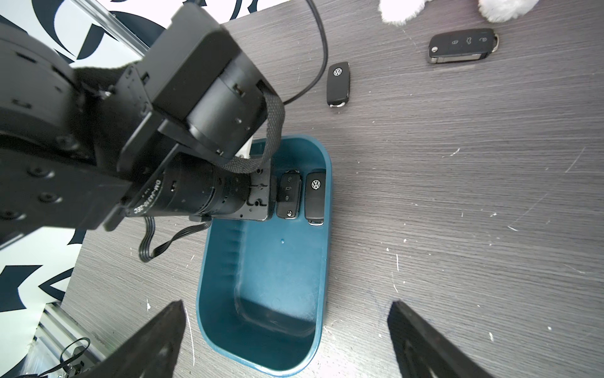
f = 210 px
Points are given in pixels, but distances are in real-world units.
### For the log: distance between the spot at (x=351, y=51) and the spot at (x=180, y=319)? Reply in plain English.
The distance is about 395 mm.

### Let me know the depth of the spot at (x=147, y=125). Reply in plain English.
Maybe 103 mm.

### What depth does the camera see the spot at (x=351, y=51) at? Reply in plain English.
The depth is 347 mm.

### From the camera, how far is the spot at (x=427, y=127)? Reply in plain English.
The depth is 268 mm.

